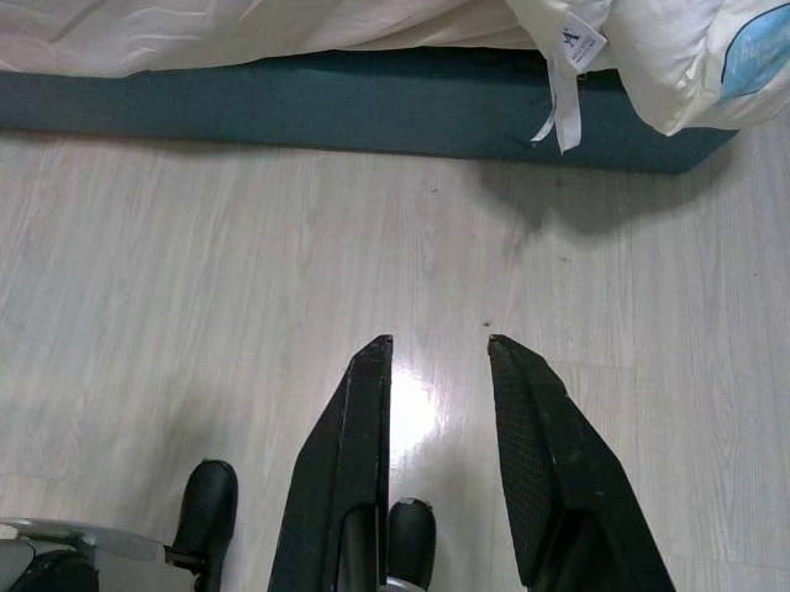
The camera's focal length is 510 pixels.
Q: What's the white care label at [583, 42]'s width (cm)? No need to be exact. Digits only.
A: 3
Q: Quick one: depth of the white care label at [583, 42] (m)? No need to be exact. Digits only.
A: 0.38
